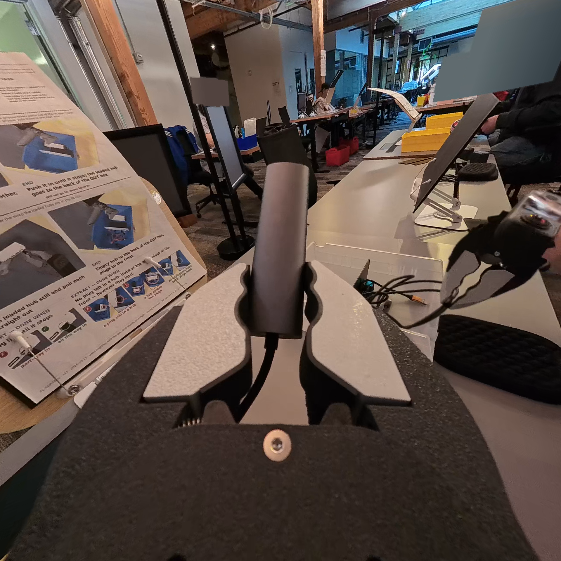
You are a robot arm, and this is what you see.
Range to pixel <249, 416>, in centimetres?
About 37.3 cm.
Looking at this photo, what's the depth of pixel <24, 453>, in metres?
About 0.378 m.
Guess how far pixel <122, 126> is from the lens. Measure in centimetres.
About 374.0 cm.
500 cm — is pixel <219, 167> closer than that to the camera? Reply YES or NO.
YES.
